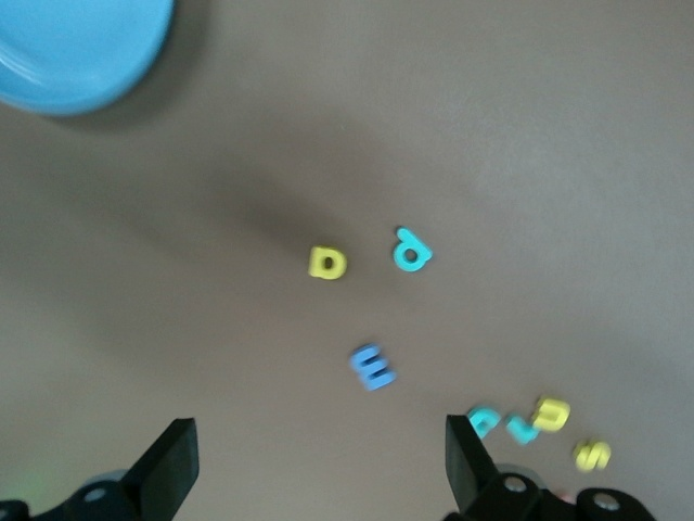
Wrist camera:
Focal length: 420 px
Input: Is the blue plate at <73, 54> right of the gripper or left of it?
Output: Left.
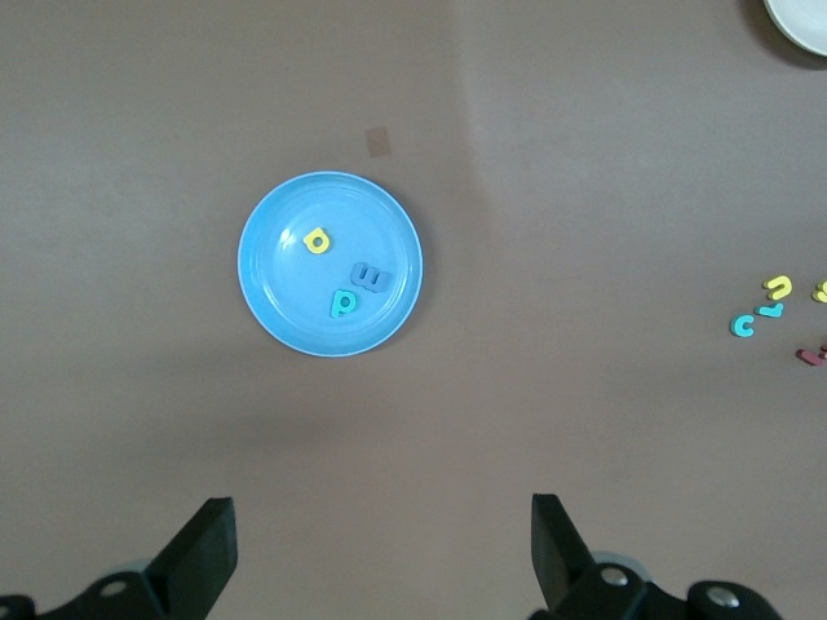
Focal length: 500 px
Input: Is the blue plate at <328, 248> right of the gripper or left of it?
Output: Left.
